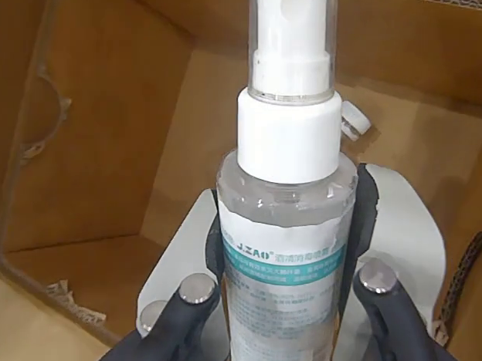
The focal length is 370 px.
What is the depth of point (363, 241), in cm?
10.1
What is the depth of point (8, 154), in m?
0.248
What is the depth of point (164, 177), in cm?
39.2
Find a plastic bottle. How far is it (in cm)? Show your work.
Position in the image: (285, 186)
Edges: (218, 175), (355, 190)
Span in pixels = sqrt((355 - 218)^2 + (190 - 175)^2) = 138 px
Actual span ≈ 3.7 cm
Distance = focal length * actual span / span in pixels = 370 * 3.7 / 138 = 9.9 cm
